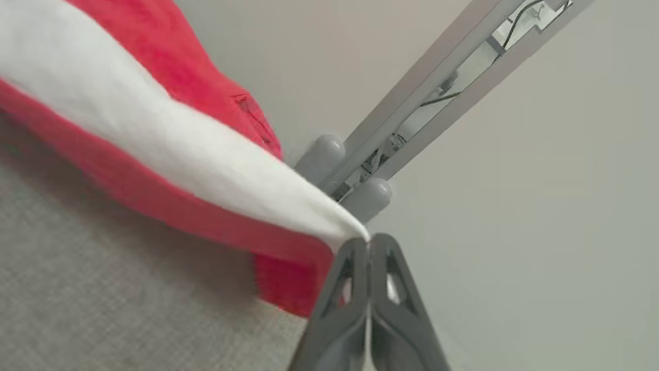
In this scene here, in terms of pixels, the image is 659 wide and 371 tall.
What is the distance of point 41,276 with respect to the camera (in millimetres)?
141

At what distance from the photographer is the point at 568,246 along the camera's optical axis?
437mm

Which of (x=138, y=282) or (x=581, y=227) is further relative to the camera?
(x=581, y=227)

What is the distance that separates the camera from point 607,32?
13.58 inches

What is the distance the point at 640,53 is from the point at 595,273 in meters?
0.227

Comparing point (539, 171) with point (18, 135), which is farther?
point (539, 171)

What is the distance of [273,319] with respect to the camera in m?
0.185

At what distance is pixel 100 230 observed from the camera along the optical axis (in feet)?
0.527

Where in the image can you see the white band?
[65, 70]

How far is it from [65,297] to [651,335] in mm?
530

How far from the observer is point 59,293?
0.141 metres

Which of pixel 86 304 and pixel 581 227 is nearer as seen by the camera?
pixel 86 304

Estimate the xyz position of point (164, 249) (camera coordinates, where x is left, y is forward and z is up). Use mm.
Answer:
(64, 172, -25)

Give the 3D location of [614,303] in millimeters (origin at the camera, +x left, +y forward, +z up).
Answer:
(-305, 438, -127)

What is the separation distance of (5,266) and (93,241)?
26 millimetres

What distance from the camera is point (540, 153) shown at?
41.3 centimetres

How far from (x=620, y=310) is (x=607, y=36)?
287 millimetres

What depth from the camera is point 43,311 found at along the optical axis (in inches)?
5.34
